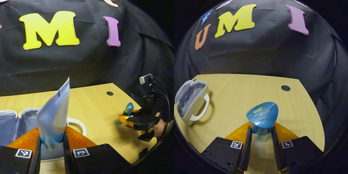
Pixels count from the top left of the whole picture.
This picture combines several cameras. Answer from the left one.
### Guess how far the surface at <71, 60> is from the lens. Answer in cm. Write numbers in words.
Fifty-three centimetres.

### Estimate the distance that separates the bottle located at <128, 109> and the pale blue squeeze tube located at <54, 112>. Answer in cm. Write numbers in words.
Thirty-seven centimetres.

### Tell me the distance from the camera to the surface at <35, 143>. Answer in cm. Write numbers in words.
Seven centimetres.

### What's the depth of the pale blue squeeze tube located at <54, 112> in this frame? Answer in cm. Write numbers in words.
Eight centimetres.

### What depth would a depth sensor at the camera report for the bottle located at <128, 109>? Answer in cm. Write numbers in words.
Thirty-six centimetres.

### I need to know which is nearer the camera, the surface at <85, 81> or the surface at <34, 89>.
The surface at <34, 89>.

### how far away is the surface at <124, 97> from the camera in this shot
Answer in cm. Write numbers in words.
Sixty-four centimetres.

